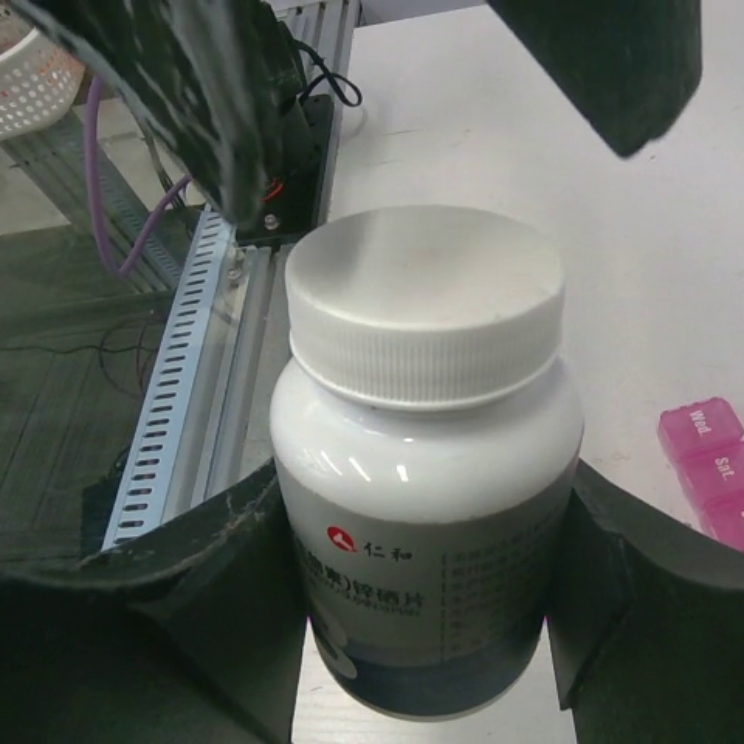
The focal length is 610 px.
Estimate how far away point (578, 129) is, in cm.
52.3
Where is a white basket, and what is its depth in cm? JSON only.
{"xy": [10, 96], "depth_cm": 64.3}
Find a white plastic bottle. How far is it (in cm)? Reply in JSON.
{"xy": [427, 419], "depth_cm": 7.7}
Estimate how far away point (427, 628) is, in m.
0.093
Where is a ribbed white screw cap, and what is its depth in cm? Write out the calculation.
Position in the image: (427, 309)
Edge pixels: (290, 308), (561, 308)
Apparent size = 561 − 290 = 271 px
Physical size ≈ 3.5 cm
Depth = focal length × physical size / apparent size = 610 × 3.5 / 271 = 7.9 cm
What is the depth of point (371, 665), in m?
0.101
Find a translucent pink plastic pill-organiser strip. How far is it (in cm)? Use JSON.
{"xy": [723, 473], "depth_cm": 31.8}
